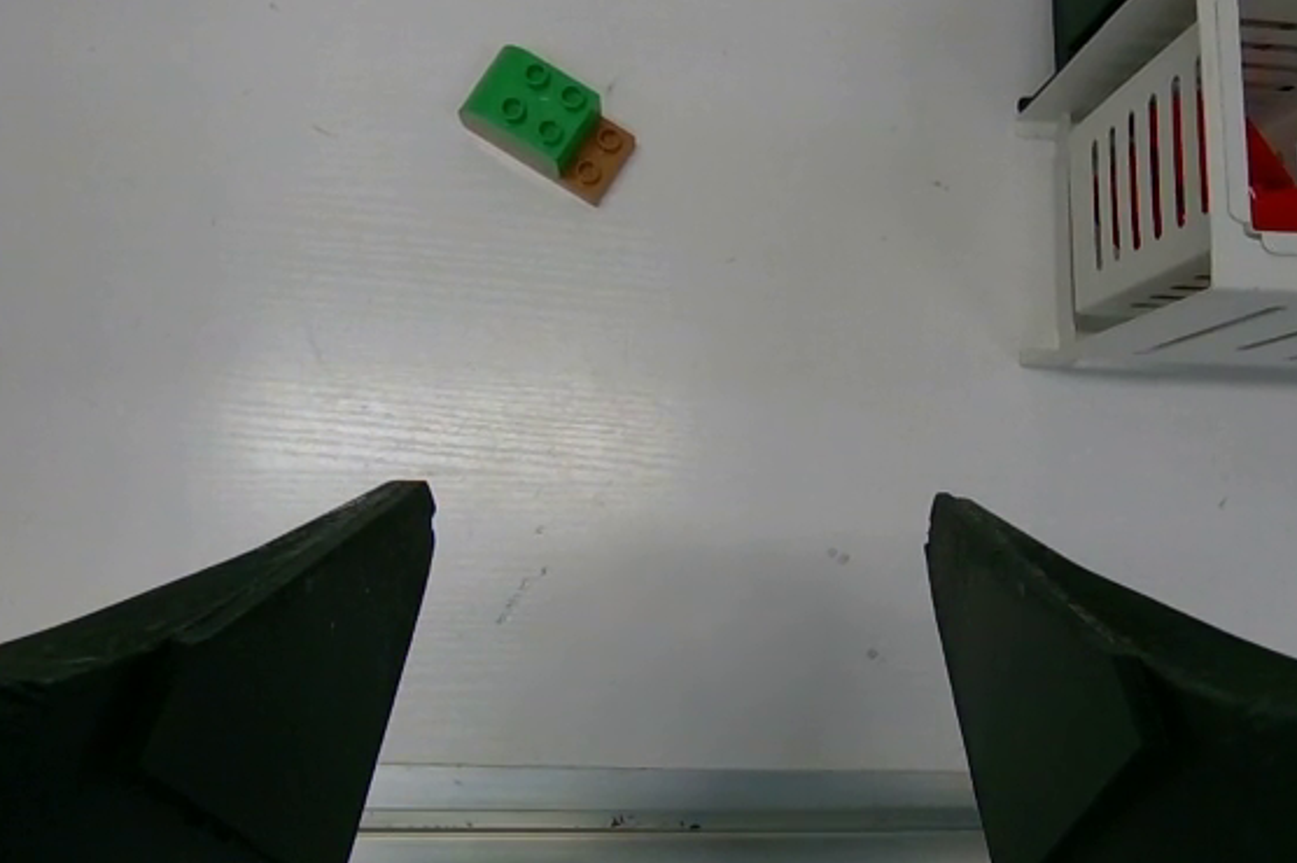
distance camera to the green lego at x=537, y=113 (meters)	0.343
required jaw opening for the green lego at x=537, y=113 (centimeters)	4.5
